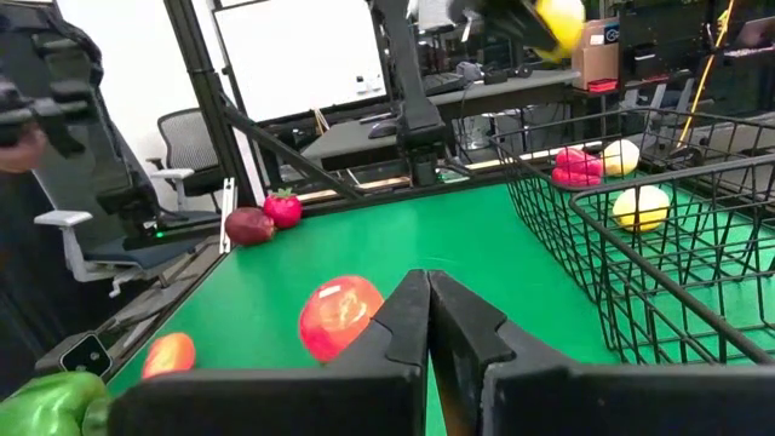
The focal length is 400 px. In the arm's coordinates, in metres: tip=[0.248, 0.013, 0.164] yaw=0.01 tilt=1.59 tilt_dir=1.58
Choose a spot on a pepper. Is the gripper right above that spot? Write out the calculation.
Pepper: at (44, 409)
Spot straight below the gripper: below the picture
Gap right in the picture ≈ -0.276 m
Gap up in the picture ≈ 0.113 m
Picture right, in the arm's axes = (cos(yaw), sin(yaw)) = (cos(0.01), sin(0.01)) = (1.000, 0.010)
Picture up, in the arm's axes = (-sin(yaw), cos(yaw)) = (-0.010, 1.000)
Move = gap right · picture right + gap up · picture up = -0.276 · (1.000, 0.010) + 0.113 · (-0.010, 1.000) = (-0.277, 0.110) m
Goal = tip + move = (0.248, 0.013) + (-0.277, 0.110) = (-0.029, 0.123) m
Length of the move = √((-0.277)² + 0.110²) = 0.298 m
Lined up (within 0.02 m)? 0.298 ≥ 0.02, so no
